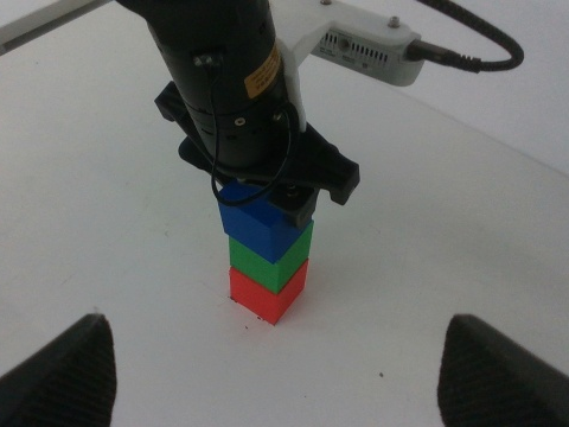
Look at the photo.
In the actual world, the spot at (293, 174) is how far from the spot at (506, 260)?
Roughly 33.7 cm.
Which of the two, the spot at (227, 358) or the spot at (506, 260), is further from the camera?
That would be the spot at (506, 260).
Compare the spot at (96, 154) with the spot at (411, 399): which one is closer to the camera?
Going with the spot at (411, 399).
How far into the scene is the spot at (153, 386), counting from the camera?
Roughly 43.4 cm.
